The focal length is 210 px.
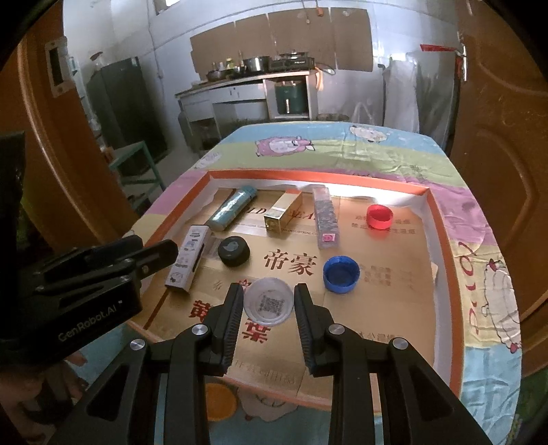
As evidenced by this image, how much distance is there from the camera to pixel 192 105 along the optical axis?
1567mm

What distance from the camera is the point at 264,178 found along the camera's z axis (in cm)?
27.0

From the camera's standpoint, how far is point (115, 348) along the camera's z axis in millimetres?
149

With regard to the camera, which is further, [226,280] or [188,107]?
[188,107]

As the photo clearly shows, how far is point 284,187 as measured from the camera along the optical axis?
267 millimetres

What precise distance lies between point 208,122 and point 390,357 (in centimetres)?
208.8

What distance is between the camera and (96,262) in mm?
124

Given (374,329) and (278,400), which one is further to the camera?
(374,329)

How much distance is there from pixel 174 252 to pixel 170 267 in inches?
3.18

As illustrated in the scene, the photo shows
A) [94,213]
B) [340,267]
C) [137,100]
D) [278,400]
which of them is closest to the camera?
[278,400]

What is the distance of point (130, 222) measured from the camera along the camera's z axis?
292mm

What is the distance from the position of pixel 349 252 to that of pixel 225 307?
0.440 ft

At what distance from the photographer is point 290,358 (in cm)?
13.6

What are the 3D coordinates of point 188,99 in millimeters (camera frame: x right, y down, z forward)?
(-741, -1225, 1526)

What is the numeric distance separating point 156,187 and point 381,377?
1.80 metres

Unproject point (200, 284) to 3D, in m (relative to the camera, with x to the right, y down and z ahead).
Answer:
(-0.068, 0.048, 0.193)

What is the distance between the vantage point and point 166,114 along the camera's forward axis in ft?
7.18
